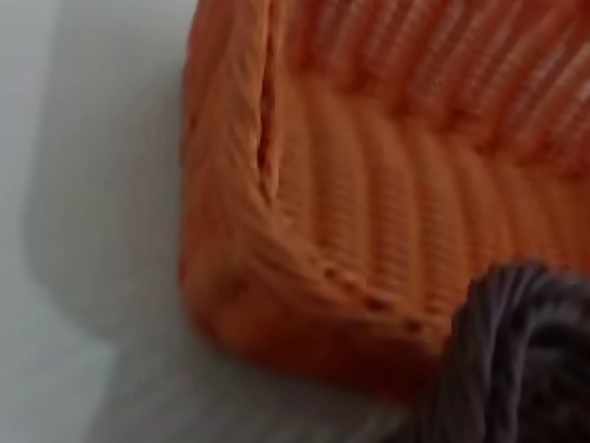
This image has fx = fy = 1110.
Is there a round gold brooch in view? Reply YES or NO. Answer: NO
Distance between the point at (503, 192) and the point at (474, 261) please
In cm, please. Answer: 5.5
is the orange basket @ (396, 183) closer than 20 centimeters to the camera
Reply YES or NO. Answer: NO
